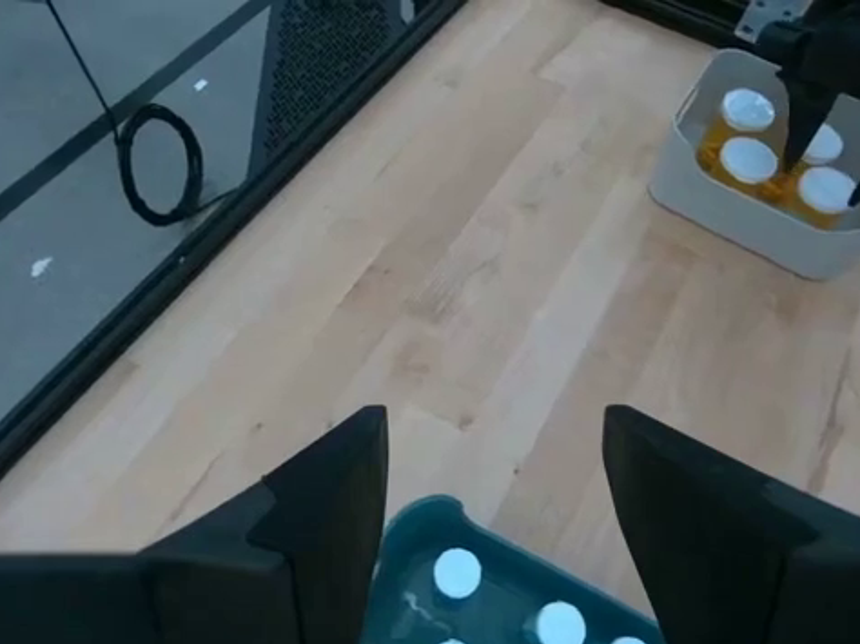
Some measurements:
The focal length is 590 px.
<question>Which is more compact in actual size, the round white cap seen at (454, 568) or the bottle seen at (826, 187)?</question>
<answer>round white cap</answer>
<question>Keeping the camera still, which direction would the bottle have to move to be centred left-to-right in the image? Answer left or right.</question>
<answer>left</answer>
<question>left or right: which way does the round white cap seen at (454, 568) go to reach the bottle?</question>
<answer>right</answer>
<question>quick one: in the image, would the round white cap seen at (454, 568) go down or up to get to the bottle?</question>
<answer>up</answer>
